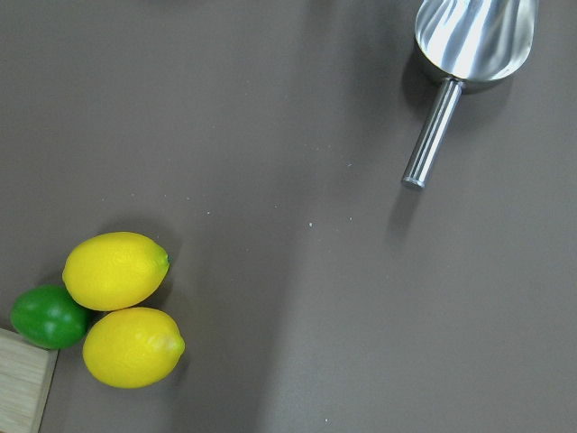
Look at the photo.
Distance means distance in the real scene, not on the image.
Compute the norm of the vector from the spot at pixel (50, 139) to the spot at pixel (37, 342). Tell me briefly.
19.4 cm
distance the spot at pixel (448, 258) and the spot at pixel (70, 297)
Tell me briefly.
33.6 cm
How far off is the spot at pixel (448, 258) from whoever took this picture? Answer in a sentence.
It's about 36.9 cm away.
